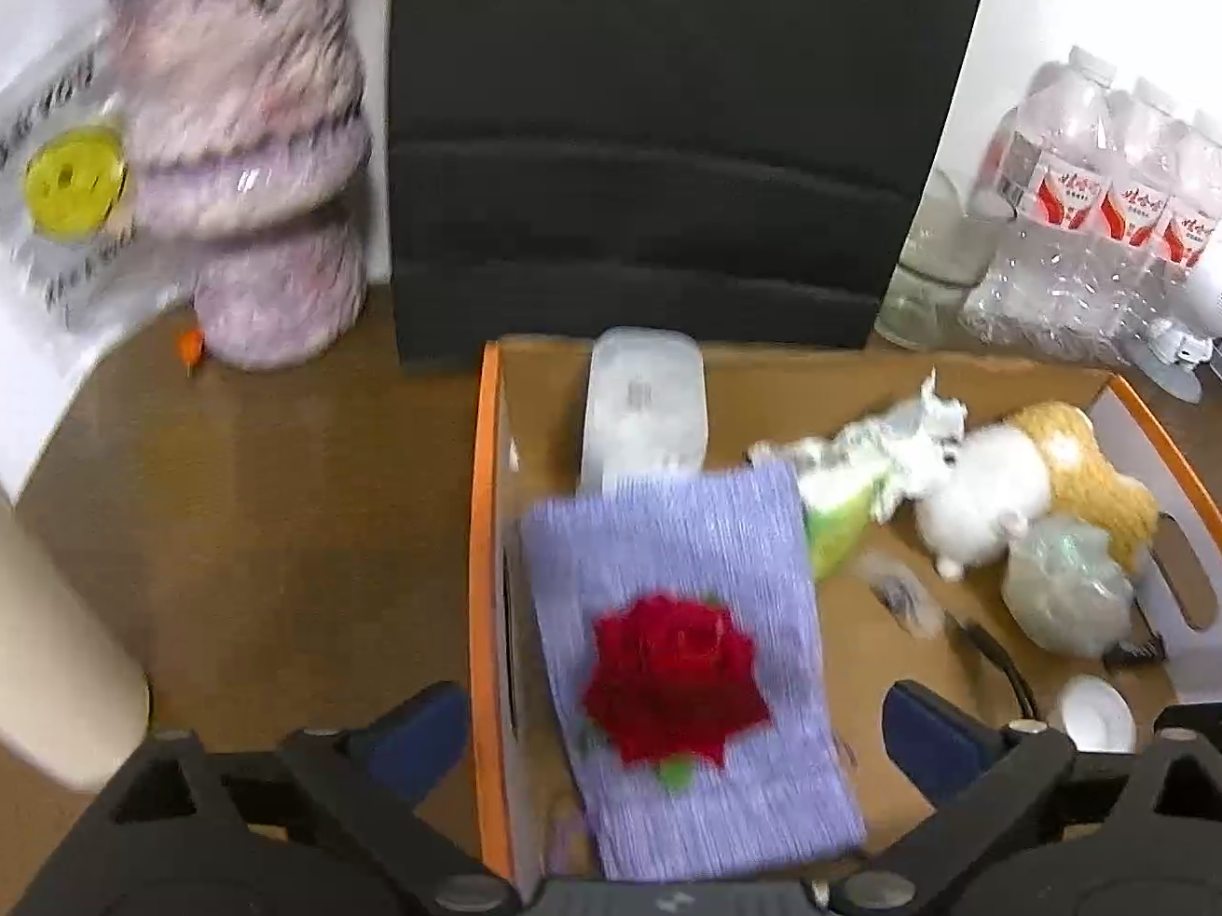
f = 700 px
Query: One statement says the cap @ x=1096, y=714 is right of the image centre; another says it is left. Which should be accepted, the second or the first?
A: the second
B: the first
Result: B
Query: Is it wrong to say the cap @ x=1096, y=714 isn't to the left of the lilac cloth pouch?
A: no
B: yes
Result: A
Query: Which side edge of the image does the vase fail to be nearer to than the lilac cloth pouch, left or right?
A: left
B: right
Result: B
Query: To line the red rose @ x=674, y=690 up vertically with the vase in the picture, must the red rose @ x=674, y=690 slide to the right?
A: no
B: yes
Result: A
